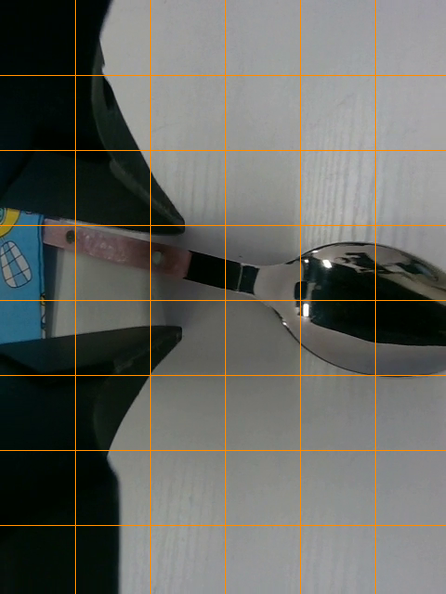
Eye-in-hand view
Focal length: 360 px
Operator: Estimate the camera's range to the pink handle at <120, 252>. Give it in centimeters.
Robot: 15.6
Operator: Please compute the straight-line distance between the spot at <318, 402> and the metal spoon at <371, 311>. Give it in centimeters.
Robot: 4.2
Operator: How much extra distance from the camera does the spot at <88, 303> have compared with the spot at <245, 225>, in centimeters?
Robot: 2.4
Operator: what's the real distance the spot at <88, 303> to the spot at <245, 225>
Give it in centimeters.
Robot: 8.0
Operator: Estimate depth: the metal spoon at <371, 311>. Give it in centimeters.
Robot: 11.0
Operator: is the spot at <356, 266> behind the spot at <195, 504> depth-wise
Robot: No.
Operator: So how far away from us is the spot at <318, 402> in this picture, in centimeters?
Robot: 13.2
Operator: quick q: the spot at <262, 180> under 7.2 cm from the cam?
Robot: No.
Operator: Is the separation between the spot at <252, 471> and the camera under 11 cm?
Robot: No.
